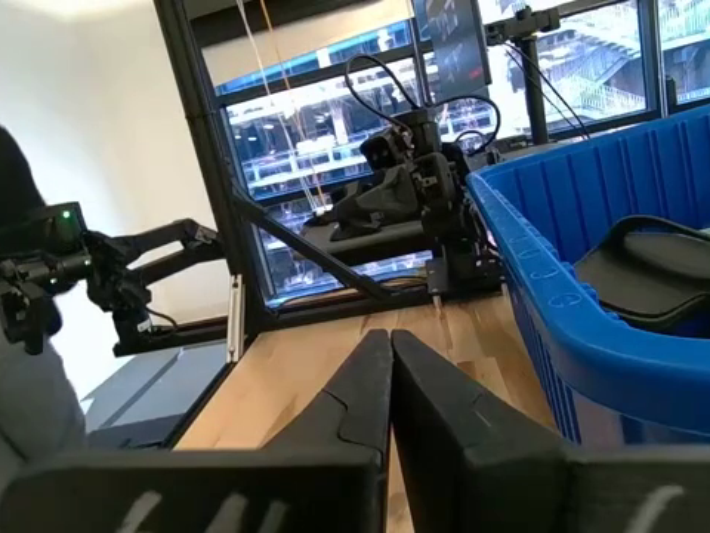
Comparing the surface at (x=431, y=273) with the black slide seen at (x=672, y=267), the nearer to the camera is the black slide seen at (x=672, y=267).
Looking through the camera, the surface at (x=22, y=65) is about 2.4 meters away.
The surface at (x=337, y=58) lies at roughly 3.0 meters from the camera.
